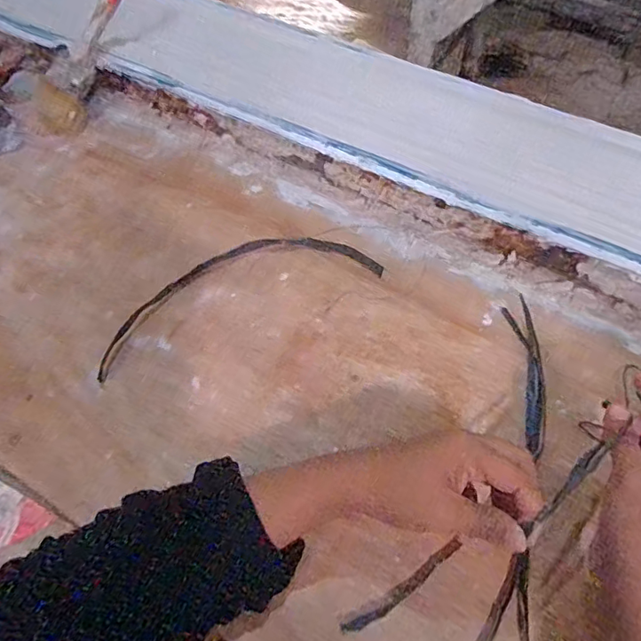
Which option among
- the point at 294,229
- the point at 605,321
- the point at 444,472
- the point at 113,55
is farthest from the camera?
the point at 113,55

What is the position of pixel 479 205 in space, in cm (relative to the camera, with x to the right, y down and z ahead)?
(15.0, -10.8, 48.2)

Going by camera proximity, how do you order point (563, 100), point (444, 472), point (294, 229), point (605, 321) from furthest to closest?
point (563, 100) > point (294, 229) > point (605, 321) > point (444, 472)

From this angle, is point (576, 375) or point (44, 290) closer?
point (576, 375)

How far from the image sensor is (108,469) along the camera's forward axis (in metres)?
0.421

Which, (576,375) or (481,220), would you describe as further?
(481,220)

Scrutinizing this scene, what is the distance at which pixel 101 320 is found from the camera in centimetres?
49.6

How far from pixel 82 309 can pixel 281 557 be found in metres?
0.287

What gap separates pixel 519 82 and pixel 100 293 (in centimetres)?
230.2

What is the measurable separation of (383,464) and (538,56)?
2368 millimetres

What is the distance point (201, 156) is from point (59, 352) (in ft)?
0.899

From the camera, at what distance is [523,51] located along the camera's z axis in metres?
2.158

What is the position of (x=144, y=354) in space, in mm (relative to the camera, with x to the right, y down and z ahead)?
(-153, 28, 476)

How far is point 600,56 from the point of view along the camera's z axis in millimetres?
2051

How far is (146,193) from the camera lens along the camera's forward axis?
585 millimetres

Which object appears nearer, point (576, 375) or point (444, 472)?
point (444, 472)

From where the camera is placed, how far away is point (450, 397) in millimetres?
453

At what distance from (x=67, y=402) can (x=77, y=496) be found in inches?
3.18

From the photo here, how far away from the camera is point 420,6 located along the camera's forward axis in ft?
4.341

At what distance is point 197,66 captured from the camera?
0.667 m

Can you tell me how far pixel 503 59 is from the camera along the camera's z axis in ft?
7.216

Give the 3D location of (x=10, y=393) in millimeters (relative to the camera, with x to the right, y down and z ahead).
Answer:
(-256, 59, 460)

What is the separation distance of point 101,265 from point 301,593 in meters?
0.351
